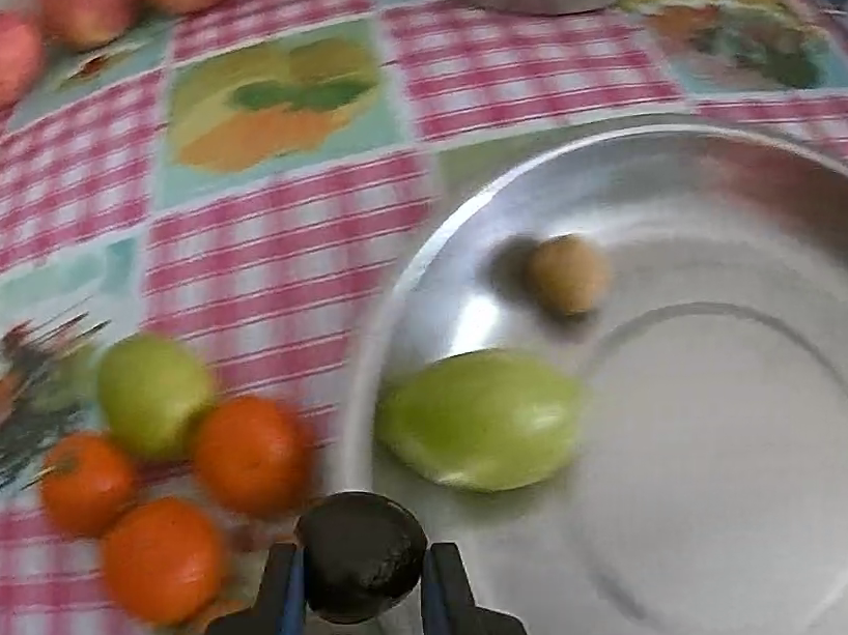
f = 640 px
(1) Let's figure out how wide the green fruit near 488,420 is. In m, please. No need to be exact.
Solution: 0.04 m
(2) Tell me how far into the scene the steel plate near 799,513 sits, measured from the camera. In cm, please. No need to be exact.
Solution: 16 cm
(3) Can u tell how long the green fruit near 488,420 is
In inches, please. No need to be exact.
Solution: 2 in
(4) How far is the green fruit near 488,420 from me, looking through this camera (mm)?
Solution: 162 mm
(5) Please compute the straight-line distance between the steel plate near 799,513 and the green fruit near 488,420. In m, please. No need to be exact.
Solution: 0.11 m
